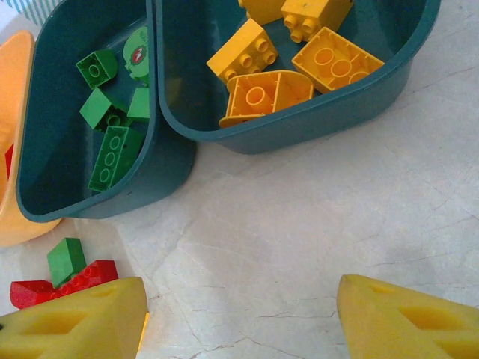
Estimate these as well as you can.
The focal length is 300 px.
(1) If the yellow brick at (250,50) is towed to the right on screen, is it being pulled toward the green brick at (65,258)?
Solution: no
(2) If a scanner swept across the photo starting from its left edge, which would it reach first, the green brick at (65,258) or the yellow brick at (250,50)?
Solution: the green brick
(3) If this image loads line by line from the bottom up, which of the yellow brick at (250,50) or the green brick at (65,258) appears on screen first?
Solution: the green brick
